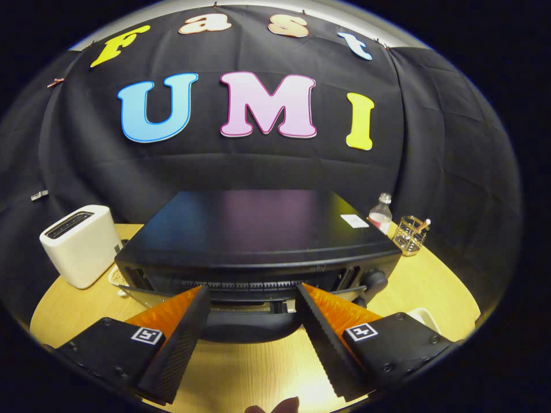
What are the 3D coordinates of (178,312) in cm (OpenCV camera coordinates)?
(-5.8, 7.6, 8.7)

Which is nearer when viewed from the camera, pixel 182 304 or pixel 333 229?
pixel 182 304

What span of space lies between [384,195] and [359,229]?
252mm

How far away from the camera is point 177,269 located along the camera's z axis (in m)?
0.151

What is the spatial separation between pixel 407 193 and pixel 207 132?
1074 millimetres

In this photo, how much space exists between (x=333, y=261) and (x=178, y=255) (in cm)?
15.7

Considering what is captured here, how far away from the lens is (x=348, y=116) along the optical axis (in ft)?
2.242

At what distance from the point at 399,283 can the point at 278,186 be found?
583mm

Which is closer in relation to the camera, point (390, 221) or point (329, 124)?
point (390, 221)

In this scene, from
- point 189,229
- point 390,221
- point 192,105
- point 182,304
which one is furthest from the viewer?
point 192,105

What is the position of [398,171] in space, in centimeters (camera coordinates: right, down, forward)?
(69.7, -22.6, 87.3)

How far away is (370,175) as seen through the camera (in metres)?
0.834

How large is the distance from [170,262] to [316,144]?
709mm

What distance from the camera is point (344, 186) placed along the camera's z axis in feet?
2.703

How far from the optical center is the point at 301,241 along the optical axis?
8.05 inches

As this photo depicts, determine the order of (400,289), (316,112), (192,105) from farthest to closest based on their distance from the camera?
(316,112), (192,105), (400,289)

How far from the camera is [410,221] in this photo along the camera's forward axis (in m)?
0.498

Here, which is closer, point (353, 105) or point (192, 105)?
point (192, 105)

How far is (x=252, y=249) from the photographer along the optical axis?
18.5 cm

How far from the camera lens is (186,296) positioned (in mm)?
114

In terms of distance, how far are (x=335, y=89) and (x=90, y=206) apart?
38.82 inches

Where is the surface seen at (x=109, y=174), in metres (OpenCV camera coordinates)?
(-0.669, -0.167, 0.540)

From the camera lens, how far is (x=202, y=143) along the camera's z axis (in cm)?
60.9
